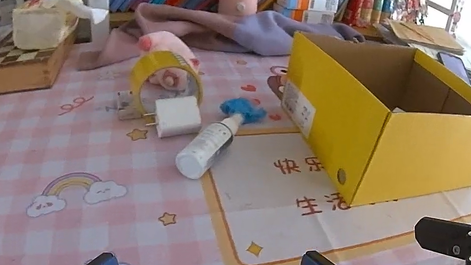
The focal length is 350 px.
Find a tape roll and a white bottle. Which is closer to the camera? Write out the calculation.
Tape roll: at (152, 63), depth ≈ 38.8 cm
White bottle: at (200, 154), depth ≈ 34.6 cm
Depths: 34.6 < 38.8
Closer: white bottle
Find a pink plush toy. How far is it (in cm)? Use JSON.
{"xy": [175, 79], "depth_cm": 42.8}
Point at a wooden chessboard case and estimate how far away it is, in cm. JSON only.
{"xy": [8, 69], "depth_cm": 45.9}
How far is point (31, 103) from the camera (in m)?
0.46
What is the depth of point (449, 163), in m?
0.34
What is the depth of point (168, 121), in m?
0.40
